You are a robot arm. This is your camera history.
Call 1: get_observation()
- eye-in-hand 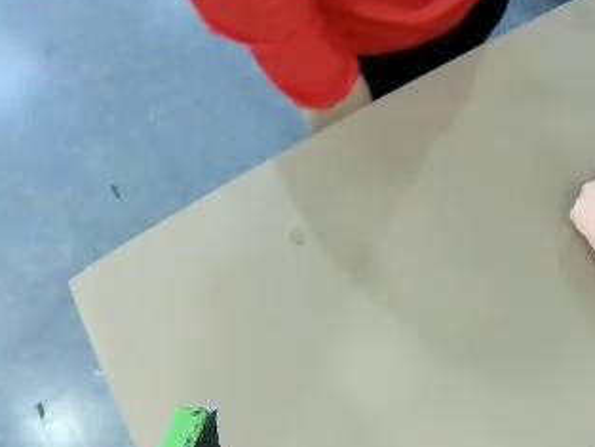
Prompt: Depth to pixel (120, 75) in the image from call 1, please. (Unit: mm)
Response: 2006 mm

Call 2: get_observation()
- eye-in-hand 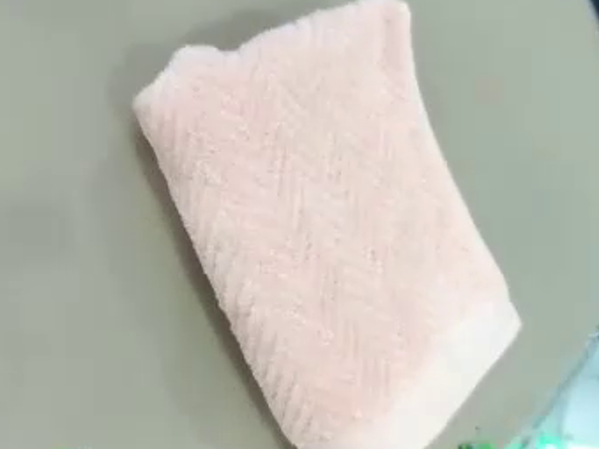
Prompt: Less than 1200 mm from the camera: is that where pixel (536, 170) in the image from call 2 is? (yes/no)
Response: Yes

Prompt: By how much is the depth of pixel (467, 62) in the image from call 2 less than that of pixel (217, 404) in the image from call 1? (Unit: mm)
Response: 132 mm

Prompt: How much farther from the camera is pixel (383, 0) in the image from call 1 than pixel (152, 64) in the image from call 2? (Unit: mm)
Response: 352 mm

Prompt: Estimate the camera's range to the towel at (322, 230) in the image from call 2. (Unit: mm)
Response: 344 mm

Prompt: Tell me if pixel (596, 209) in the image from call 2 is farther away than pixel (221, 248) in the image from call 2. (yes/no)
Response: Yes

